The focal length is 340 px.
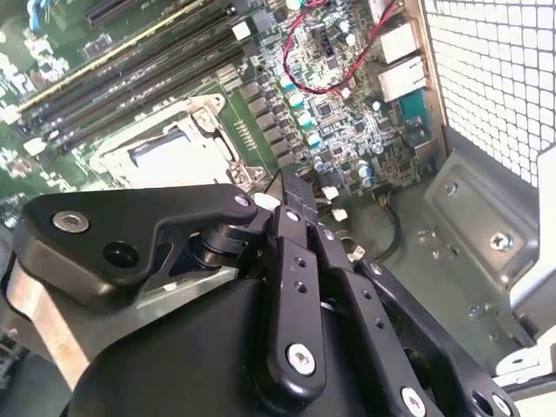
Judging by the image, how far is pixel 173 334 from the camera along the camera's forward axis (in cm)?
6.3

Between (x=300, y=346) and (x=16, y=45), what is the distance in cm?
22.6

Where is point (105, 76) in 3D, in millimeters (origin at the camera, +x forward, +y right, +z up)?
(197, -100, 77)

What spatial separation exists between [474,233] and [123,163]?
209mm

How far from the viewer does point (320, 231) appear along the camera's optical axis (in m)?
0.130

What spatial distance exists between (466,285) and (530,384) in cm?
4.8

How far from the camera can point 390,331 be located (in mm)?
84

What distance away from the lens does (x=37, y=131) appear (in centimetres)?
20.4

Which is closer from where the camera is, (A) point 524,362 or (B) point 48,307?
(B) point 48,307

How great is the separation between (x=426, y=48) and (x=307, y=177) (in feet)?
0.352

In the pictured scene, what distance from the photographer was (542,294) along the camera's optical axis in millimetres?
125

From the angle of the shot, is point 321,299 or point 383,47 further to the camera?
point 383,47

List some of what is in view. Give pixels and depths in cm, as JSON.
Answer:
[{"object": "socket", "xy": [169, 156], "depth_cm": 22.3}]

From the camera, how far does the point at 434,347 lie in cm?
9.5

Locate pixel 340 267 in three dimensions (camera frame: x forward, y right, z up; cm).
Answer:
(11.0, 2.0, -1.9)

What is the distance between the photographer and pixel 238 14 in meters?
0.173

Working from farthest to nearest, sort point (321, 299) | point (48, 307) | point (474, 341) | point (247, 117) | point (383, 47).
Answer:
point (247, 117) > point (383, 47) > point (474, 341) > point (321, 299) > point (48, 307)

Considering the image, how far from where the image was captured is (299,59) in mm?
202
